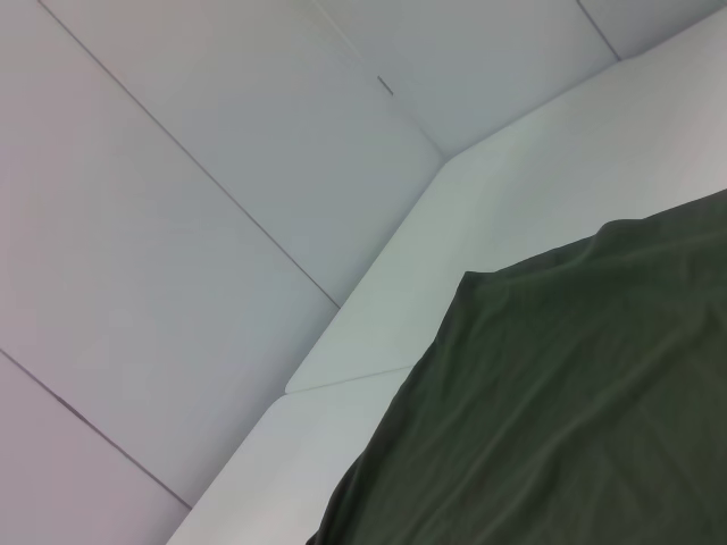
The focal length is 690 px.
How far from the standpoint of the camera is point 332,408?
83.7 centimetres

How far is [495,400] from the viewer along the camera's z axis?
573 mm

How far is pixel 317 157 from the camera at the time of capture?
1.189 meters

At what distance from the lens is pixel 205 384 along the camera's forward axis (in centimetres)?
102.5

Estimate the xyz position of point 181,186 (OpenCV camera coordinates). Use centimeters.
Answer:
(-28.8, -13.7, 105.3)

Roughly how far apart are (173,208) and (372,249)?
13.94 inches

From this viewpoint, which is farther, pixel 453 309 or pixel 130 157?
pixel 130 157

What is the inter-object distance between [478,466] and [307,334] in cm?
63.5

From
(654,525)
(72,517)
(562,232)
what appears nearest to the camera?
(654,525)

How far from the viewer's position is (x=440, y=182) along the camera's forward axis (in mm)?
1275

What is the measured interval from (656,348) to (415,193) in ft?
2.785

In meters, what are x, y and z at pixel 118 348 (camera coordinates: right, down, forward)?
(-0.352, 0.100, 0.971)

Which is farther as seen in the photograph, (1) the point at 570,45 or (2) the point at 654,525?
(1) the point at 570,45

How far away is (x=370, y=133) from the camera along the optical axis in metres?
1.256

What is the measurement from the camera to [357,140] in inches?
48.75

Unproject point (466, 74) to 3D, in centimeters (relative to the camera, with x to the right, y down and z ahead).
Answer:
(16.4, -34.4, 117.2)

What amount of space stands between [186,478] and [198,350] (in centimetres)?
18.3

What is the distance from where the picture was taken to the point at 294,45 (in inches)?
47.04

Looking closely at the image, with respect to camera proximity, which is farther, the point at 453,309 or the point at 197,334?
the point at 197,334

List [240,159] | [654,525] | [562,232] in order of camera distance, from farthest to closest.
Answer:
[240,159] > [562,232] > [654,525]

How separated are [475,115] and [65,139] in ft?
2.194

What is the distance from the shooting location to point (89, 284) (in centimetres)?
96.4

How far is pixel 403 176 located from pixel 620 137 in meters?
0.528
